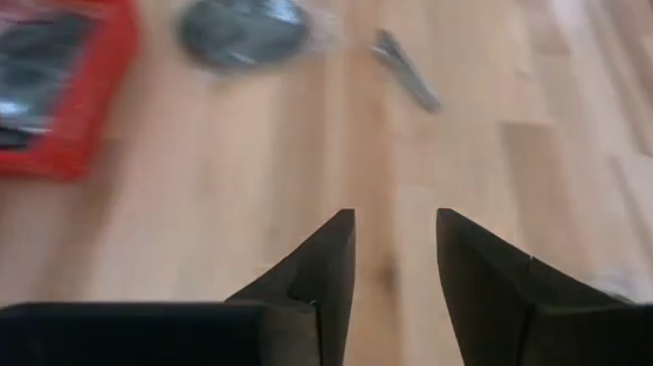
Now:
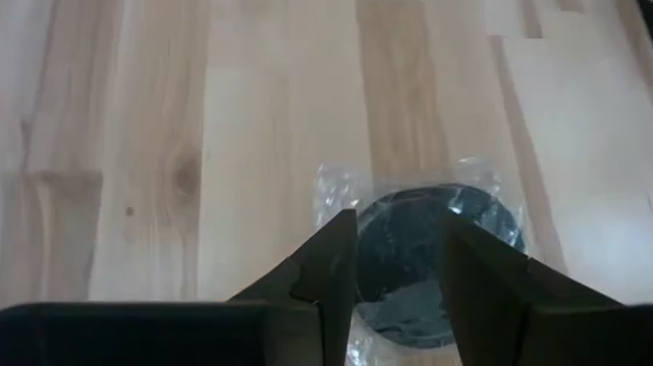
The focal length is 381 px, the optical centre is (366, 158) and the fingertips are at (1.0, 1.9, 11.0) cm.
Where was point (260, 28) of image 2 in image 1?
[430, 152]
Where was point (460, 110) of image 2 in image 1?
[594, 224]
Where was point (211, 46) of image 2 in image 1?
[397, 167]
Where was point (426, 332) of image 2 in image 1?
out of view
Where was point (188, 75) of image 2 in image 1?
[384, 191]
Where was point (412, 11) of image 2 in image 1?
[545, 135]
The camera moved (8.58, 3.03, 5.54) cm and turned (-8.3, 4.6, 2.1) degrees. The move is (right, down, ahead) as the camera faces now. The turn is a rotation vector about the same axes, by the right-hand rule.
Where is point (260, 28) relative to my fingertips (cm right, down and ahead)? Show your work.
In image 1: (430, 152)
Lens distortion: small
Corrected for the turn = (430, 152) rotated by (8.3, -4.6, -2.1) degrees = (398, 95)
Disparity in x = 398 - 260 = 138 px
Pixels from centre = 398 - 366 = 32 px
Depth = (focal length * move right - pixels from centre * move ahead) / disparity = (381 * 8.58 - 32 * 5.54) / 138 = (3268.98 - 177.28) / 138 = 3091.7 / 138 = 22.4 cm
Right of the camera = (x - centre x) * depth / focal length = (260 - 366) * 22.4 / 381 = -6.2 cm
Down from the camera = (y - centre y) * depth / focal length = (28 - 158) * 22.4 / 381 = -7.6 cm
From the fingertips = (right, down, depth) - fingertips = (-6.2, -7.6, 22.4) - (1.0, 1.9, 11.0) = (-7.2, -9.5, 11.4) cm
If I closed now, would that point be between the fingertips? no
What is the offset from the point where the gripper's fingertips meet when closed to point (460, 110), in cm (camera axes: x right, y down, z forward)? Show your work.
In image 1: (594, 224)
Lens distortion: small
Corrected for the turn = (594, 224) rotated by (8.3, -4.6, -2.1) degrees = (553, 159)
Disparity in x = 553 - 460 = 93 px
Pixels from centre = 553 - 366 = 187 px
Depth = (focal length * move right - pixels from centre * move ahead) / disparity = (381 * 8.58 - 187 * 5.54) / 93 = (3268.98 - 1035.98) / 93 = 2233 / 93 = 24.0 cm
Right of the camera = (x - centre x) * depth / focal length = (460 - 366) * 24.0 / 381 = 5.9 cm
Down from the camera = (y - centre y) * depth / focal length = (110 - 158) * 24.0 / 381 = -3.0 cm
From the fingertips = (right, down, depth) - fingertips = (5.9, -3.0, 24.0) - (1.0, 1.9, 11.0) = (4.9, -4.9, 13.0) cm
If I closed now, would that point be between the fingertips? no
